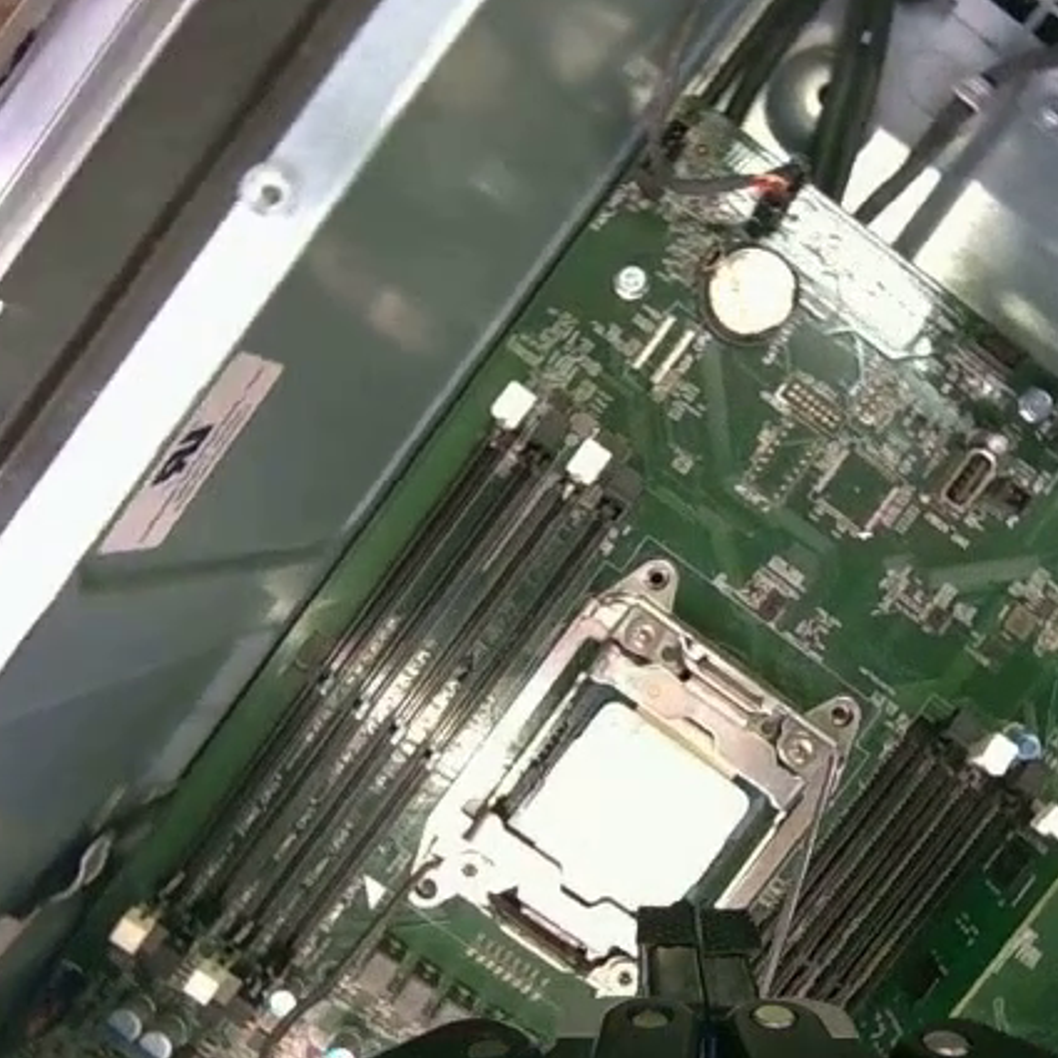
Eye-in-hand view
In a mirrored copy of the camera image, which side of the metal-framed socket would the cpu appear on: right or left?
right
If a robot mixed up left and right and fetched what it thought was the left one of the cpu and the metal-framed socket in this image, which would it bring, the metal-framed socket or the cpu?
the metal-framed socket
